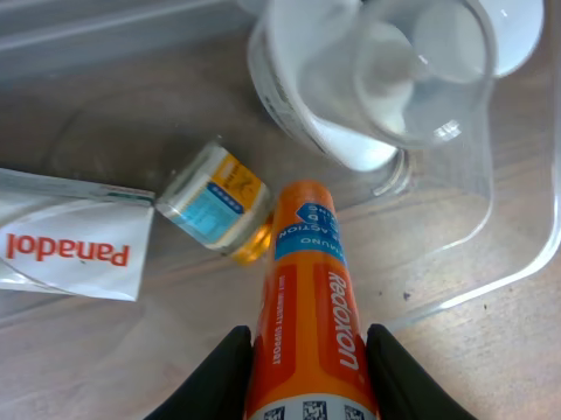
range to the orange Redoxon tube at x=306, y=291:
9.6 centimeters
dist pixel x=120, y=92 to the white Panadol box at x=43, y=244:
8.0 centimeters
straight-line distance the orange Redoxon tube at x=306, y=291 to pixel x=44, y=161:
16.7 centimeters
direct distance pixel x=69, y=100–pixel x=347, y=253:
17.4 centimeters
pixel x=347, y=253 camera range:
24.3 centimeters
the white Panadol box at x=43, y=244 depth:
17.5 centimeters
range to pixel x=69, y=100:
19.2 centimeters
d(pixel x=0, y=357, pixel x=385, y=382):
24.2 centimeters
